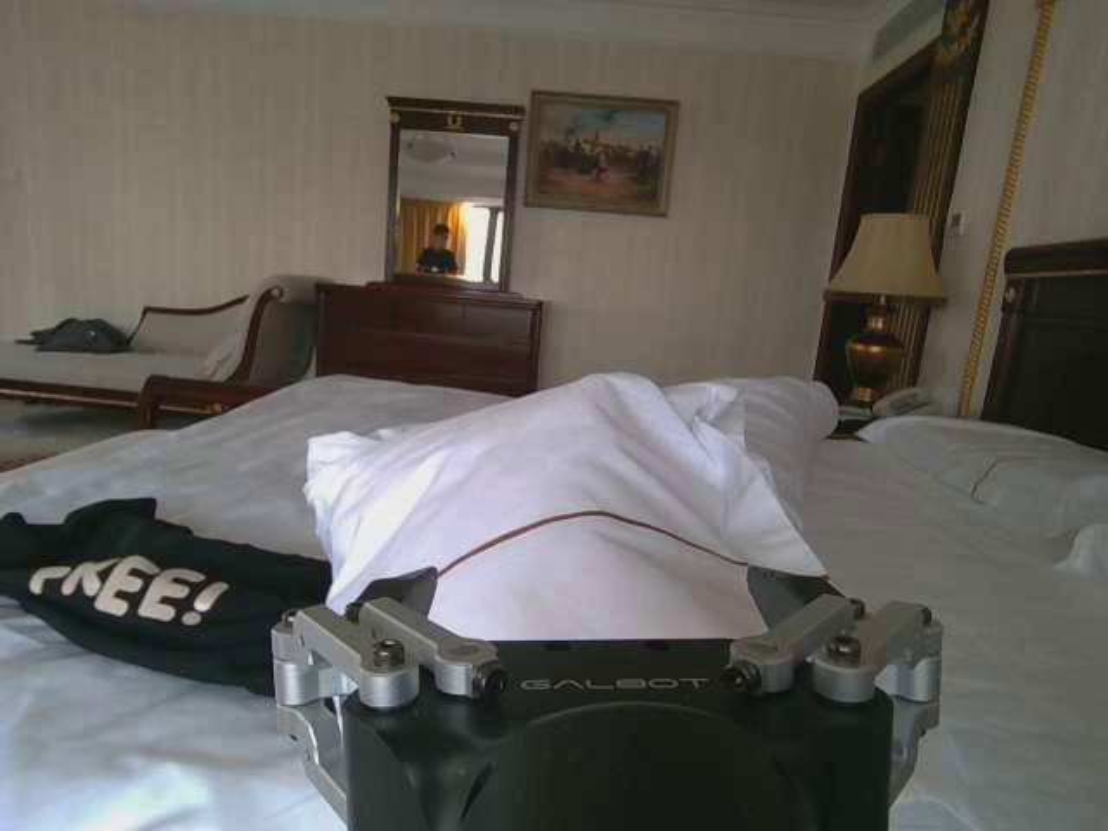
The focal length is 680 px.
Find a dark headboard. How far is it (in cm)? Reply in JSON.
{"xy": [433, 336], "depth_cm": 341.7}
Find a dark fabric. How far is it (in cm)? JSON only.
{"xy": [144, 592], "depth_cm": 55.9}
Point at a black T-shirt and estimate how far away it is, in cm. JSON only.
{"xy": [433, 260], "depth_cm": 376.7}
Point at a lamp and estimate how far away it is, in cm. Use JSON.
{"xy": [890, 264], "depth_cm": 238.3}
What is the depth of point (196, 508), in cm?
88.4
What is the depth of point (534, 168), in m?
3.66
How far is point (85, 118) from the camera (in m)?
3.71
